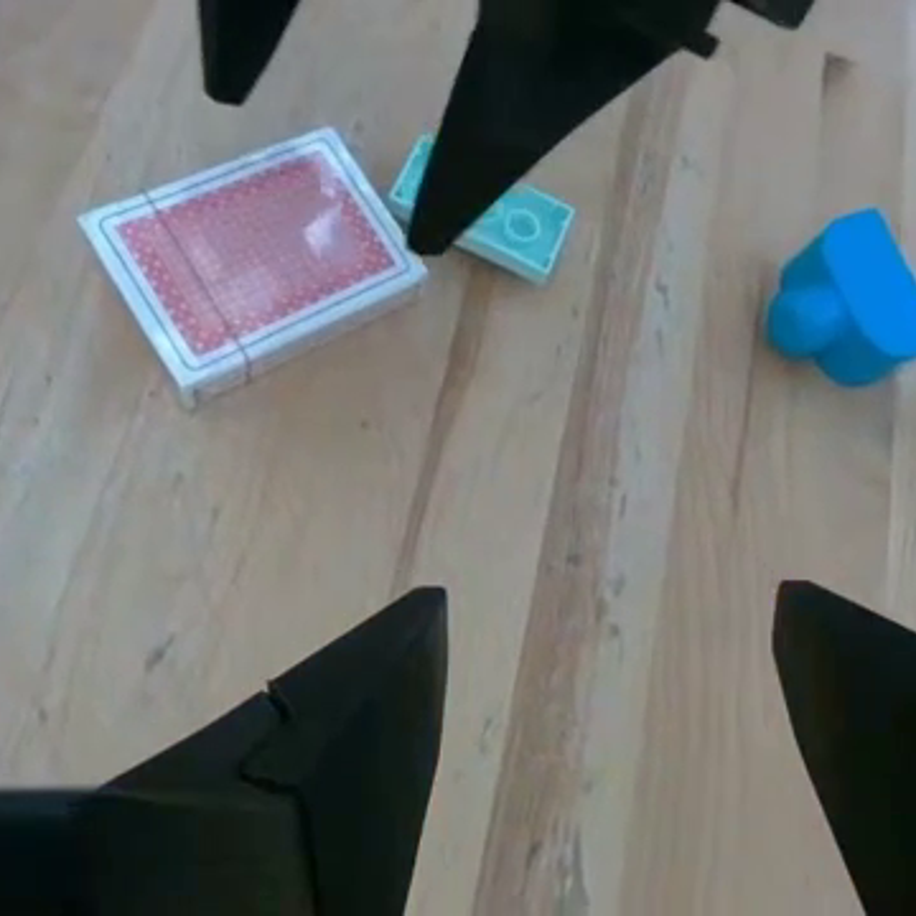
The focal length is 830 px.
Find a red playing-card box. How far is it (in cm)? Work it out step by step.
Pixel: (255, 258)
Edges: (133, 312), (376, 193)
Apparent size = √((376 − 133)² + (312 − 193)²) = 271 px
Physical size ≈ 8.9 cm
Depth = focal length × physical size / apparent size = 830 × 8.9 / 271 = 27.3 cm
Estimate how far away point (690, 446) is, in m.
0.314
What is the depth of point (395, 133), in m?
0.316
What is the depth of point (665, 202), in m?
0.344
